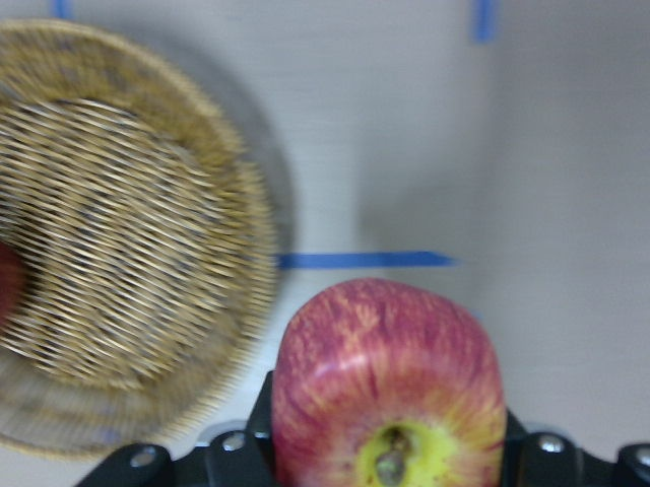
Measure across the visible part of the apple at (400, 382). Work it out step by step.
True size ≈ 5.5 cm
Opposite edges: (273, 382), (501, 382)
Size in the image = 501 − 273 = 228 px
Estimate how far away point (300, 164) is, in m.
0.29
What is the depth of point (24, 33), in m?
0.25
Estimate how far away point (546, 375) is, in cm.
31.1
